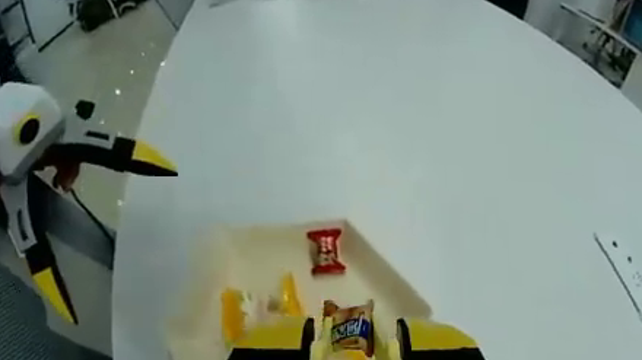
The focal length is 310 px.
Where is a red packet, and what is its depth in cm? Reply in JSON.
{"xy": [324, 241], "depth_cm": 27.3}
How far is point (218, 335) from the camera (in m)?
0.223
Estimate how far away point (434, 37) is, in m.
0.692
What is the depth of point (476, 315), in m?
0.256
